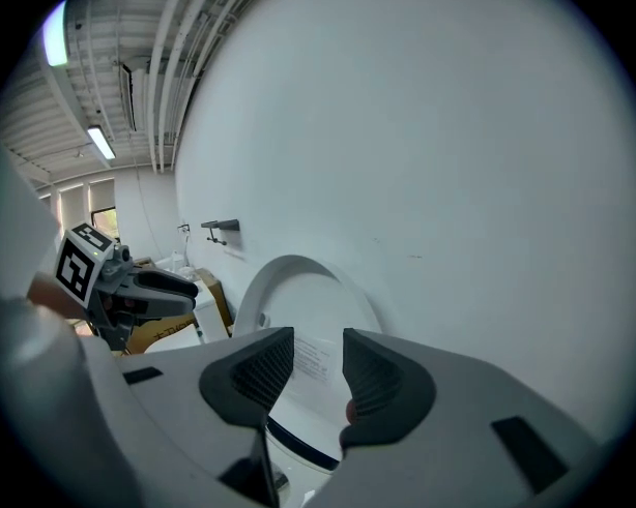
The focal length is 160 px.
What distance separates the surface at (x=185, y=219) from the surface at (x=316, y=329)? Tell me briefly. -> Estimated: 255.7 cm.
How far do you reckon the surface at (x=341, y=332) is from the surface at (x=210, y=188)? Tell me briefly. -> Best guess: 102.9 cm.
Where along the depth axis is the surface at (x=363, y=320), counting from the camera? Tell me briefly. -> 23.7 cm.
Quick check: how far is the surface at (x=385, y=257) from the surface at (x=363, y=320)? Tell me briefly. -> That's roughly 11.5 cm.
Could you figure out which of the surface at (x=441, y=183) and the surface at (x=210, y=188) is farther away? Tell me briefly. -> The surface at (x=210, y=188) sits farther back.
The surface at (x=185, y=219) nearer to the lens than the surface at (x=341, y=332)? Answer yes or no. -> no
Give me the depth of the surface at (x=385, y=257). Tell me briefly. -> It's roughly 26.2 cm from the lens.
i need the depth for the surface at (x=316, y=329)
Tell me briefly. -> The camera is 29.7 cm from the surface at (x=316, y=329).
